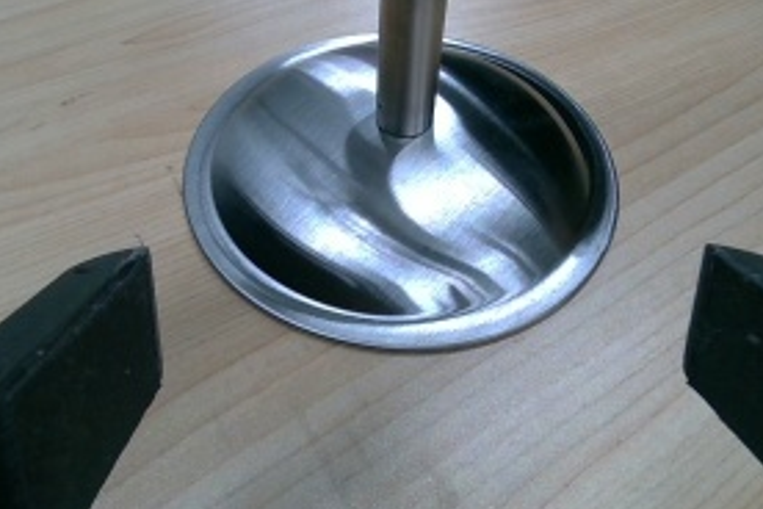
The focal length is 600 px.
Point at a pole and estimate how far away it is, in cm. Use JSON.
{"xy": [413, 20], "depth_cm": 16.0}
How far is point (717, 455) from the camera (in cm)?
15.0
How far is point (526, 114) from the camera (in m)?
0.219
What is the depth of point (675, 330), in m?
0.171
